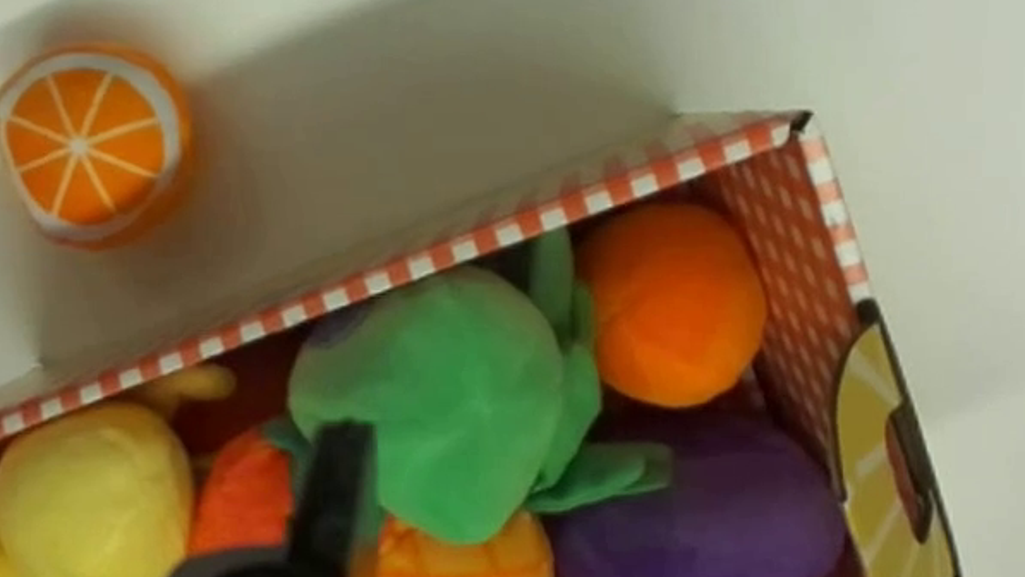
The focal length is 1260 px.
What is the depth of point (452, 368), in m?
0.288
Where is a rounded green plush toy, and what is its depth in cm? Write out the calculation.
Location: (455, 363)
Endpoints: (409, 287), (500, 528)
Size in pixels = sqrt((500 - 409)^2 + (528 - 287)^2) = 258 px
Real size: about 6.3 cm
Distance = focal length * real size / size in pixels = 1260 * 6.3 / 258 = 30.8 cm
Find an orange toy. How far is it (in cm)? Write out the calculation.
Location: (90, 109)
Endpoints: (53, 52), (143, 232)
Size in pixels = sqrt((143 - 53)^2 + (232 - 52)^2) = 201 px
Real size: about 5.3 cm
Distance = focal length * real size / size in pixels = 1260 * 5.3 / 201 = 33.2 cm
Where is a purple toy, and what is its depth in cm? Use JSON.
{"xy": [685, 560], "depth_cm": 34.7}
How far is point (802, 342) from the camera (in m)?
0.334
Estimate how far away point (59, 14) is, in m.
0.359
